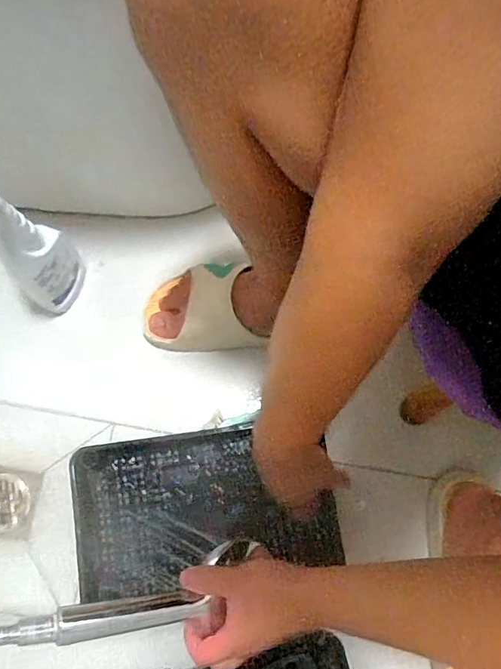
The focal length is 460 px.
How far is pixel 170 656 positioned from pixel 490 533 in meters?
0.455

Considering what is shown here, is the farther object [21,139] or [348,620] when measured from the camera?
[21,139]

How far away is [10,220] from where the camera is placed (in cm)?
55.1

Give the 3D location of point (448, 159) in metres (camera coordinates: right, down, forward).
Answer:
(0.106, -0.090, 0.266)

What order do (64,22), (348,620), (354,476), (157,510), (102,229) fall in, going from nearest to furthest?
(348,620) < (64,22) < (157,510) < (354,476) < (102,229)

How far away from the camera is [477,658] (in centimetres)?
29.2

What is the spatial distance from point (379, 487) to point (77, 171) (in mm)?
620

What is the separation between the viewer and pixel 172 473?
0.606 m

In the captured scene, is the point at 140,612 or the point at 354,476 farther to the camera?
the point at 354,476

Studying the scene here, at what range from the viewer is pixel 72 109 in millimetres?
575

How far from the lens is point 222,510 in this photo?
1.949 feet

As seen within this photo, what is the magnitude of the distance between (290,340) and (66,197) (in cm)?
50.7

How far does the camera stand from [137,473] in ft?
1.970

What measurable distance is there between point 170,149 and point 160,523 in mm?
496

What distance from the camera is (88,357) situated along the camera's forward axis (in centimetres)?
73.3

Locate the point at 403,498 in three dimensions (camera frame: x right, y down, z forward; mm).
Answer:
(226, 246, 656)

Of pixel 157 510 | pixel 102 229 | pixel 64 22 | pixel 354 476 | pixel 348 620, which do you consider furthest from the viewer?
pixel 102 229

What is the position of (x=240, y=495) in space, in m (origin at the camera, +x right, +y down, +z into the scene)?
(-0.014, 0.220, 0.601)

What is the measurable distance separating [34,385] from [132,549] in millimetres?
293

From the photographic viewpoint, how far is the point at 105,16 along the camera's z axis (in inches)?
17.33

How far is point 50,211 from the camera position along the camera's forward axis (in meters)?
0.790

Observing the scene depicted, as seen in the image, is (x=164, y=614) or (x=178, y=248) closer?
(x=164, y=614)

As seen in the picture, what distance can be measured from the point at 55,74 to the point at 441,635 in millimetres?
620
